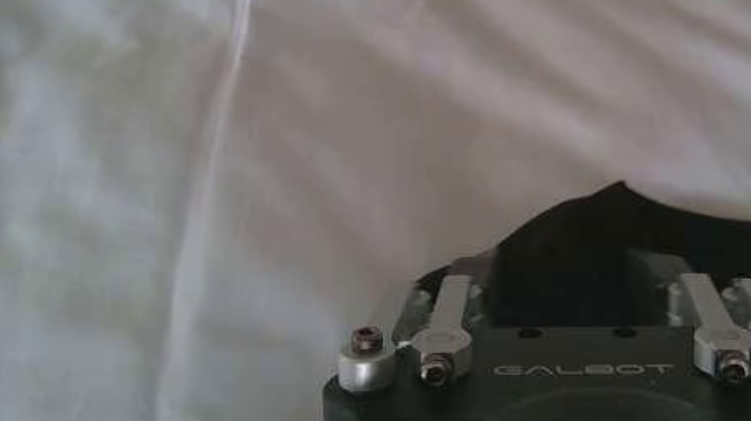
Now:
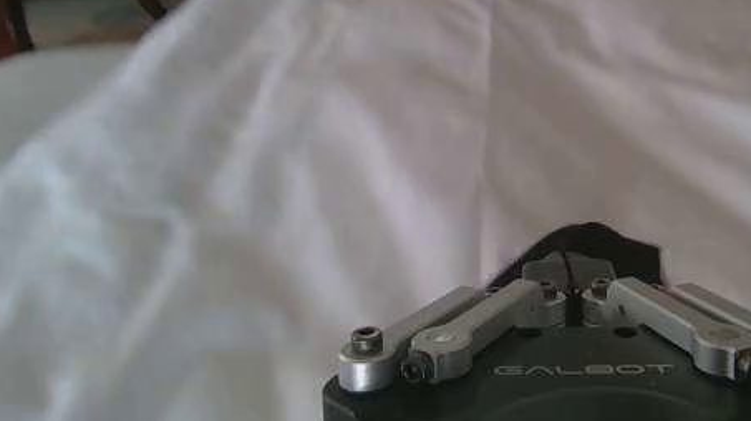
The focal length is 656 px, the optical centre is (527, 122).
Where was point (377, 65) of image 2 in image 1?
out of view
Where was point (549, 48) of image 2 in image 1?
out of view
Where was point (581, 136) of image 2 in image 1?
out of view
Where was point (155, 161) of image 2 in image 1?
out of view
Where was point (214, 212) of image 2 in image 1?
out of view
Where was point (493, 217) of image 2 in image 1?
out of view
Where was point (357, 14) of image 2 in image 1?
out of view
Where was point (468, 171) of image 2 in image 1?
out of view
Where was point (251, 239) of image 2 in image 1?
out of view
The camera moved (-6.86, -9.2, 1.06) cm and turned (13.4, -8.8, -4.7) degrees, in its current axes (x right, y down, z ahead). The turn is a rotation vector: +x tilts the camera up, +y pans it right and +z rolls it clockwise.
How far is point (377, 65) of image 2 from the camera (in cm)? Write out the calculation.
Same point in image 1: out of view, so can't triangulate
Depth by eye ≈ 60.3 cm
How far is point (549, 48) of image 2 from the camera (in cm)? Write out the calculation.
Same point in image 1: out of view, so can't triangulate
Depth by eye ≈ 63.0 cm
